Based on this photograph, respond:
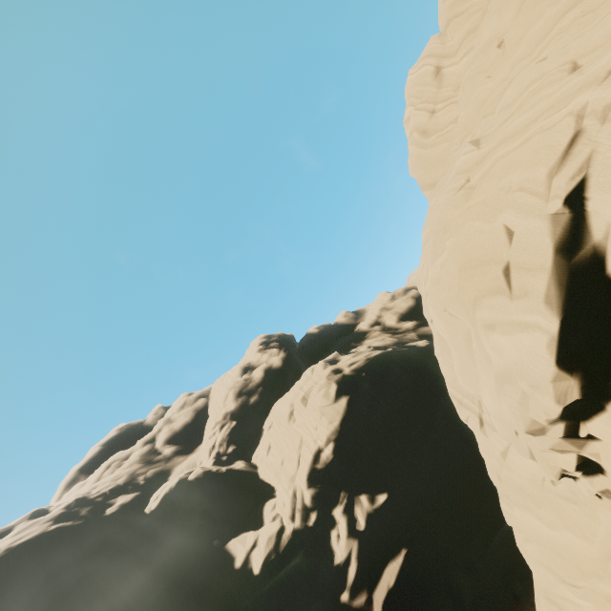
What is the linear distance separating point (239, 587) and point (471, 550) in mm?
30835

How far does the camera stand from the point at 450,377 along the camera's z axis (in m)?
19.1

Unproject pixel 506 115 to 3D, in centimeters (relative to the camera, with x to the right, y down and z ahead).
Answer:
(809, -767, 1230)

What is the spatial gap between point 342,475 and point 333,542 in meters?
8.05

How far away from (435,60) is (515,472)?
2830cm

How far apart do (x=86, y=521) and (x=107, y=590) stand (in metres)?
12.4

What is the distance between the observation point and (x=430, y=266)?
15195 mm

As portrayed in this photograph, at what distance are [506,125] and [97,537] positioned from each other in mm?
76606

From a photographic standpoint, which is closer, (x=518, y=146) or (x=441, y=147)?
(x=518, y=146)

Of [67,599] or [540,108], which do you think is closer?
[540,108]

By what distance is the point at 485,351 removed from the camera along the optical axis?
1248 centimetres

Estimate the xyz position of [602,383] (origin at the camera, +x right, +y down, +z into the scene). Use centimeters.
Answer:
(926, 242, 952)

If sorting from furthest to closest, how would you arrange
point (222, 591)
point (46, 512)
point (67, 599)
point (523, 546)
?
point (46, 512), point (67, 599), point (222, 591), point (523, 546)

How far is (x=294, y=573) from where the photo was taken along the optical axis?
4266 centimetres

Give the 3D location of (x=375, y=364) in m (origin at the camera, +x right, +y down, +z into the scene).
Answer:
(12.55, 10.50, 54.66)

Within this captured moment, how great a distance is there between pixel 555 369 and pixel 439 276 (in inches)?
245

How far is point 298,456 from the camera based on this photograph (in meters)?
47.8

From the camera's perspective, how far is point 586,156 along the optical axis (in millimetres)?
8742

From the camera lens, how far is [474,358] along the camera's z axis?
14.3m

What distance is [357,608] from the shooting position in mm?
35312

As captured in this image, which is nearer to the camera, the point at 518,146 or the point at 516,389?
the point at 518,146

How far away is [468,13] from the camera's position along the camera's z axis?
66.6ft

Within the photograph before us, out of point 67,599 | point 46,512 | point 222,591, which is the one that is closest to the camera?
point 222,591
